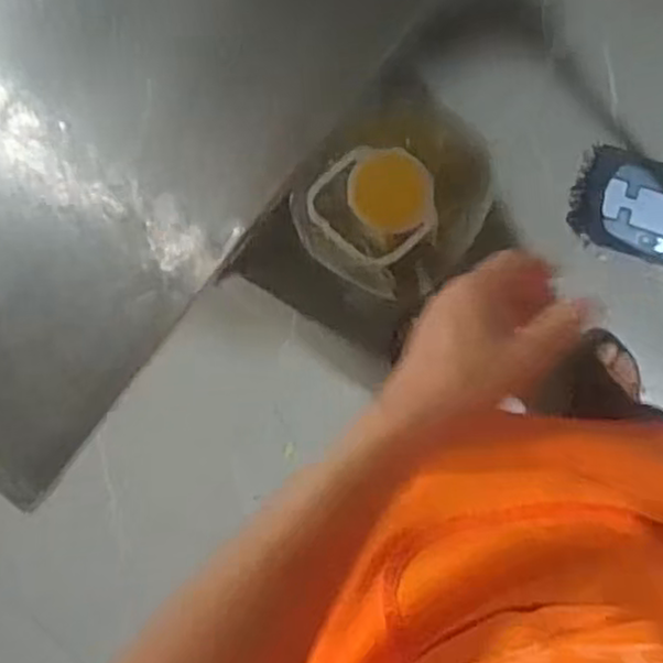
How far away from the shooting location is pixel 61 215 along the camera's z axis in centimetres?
50.9

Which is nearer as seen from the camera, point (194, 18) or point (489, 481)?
point (194, 18)

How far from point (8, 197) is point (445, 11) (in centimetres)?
70.8

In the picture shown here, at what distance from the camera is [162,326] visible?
20.63 inches

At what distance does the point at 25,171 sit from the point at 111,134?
0.204 ft

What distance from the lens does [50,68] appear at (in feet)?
1.616

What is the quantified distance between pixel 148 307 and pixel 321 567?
0.701 feet

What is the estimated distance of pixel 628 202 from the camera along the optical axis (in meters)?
0.986

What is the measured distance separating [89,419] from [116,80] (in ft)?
0.739

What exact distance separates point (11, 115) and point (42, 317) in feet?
0.448

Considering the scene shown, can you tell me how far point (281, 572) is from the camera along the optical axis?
378 millimetres

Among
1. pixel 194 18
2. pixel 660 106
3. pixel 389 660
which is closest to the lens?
pixel 389 660

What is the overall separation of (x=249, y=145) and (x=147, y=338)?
0.145 metres

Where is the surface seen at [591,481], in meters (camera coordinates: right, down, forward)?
(0.177, 0.097, 0.553)

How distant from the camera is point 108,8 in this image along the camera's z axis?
0.491m

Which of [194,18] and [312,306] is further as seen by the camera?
[312,306]

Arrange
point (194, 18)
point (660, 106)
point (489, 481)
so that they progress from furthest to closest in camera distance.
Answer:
1. point (660, 106)
2. point (489, 481)
3. point (194, 18)

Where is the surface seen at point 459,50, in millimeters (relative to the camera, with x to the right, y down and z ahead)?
(179, -395, 1026)

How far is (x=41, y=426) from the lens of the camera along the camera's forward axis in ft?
1.740

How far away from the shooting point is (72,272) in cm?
51.5

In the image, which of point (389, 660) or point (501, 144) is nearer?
point (389, 660)

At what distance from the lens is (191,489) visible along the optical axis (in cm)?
112.6

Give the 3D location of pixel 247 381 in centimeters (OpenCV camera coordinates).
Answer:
(-11.7, 6.0, 109.5)
